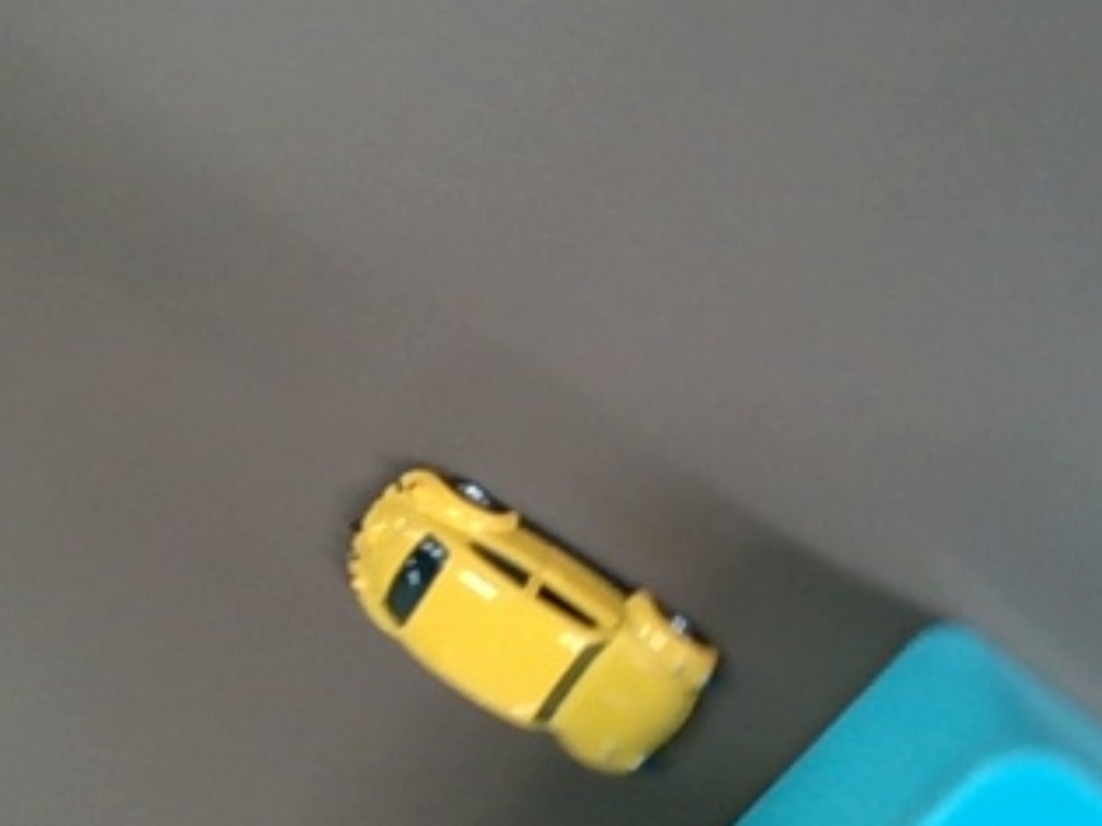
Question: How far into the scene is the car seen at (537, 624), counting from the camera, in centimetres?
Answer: roughly 36.4 centimetres

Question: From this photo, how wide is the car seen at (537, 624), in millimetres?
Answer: roughly 50 millimetres

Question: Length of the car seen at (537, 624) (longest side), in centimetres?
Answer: roughly 10.7 centimetres

